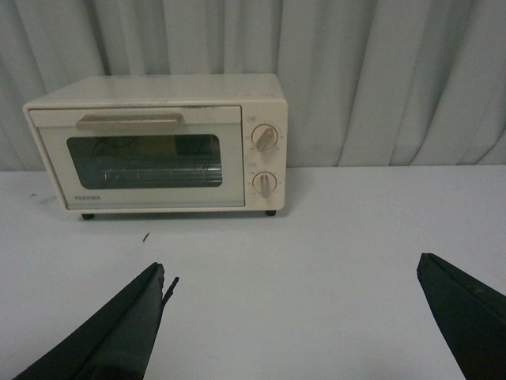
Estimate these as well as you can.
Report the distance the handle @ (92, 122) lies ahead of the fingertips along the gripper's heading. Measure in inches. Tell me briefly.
Around 13.2 inches forward.
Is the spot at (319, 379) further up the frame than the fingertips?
No.
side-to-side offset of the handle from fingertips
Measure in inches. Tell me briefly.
That's 8.9 inches left.
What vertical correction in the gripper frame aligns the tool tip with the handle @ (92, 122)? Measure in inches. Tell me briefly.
It's 2.3 inches down.
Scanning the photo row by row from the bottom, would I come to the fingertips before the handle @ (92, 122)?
Yes.
